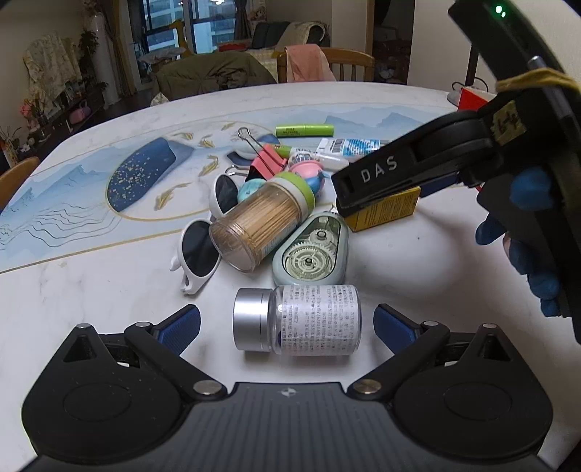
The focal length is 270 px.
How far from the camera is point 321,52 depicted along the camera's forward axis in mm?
979

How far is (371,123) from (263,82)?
88.0 cm

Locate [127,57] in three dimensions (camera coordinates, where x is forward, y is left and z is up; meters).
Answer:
(3.225, 2.730, 3.126)

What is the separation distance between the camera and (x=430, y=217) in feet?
0.809

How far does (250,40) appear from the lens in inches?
139.58

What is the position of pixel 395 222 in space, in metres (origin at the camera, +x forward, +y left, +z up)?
(0.243, -0.102, 0.019)

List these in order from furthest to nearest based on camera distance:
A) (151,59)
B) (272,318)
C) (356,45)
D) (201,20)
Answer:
(201,20), (151,59), (356,45), (272,318)

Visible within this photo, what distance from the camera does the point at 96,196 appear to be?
295 millimetres

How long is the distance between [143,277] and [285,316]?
13.9 cm

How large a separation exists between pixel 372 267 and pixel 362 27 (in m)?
2.283

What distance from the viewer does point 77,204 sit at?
288 mm

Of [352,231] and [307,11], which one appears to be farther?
[307,11]

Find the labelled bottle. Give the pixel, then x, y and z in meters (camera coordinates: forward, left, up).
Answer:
(298,320), at (0.135, -0.005, -0.040)

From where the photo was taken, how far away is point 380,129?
390 mm

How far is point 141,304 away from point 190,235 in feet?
0.229

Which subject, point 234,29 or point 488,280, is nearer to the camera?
point 488,280

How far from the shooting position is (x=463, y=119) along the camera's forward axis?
89 millimetres

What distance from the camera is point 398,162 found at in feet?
0.379
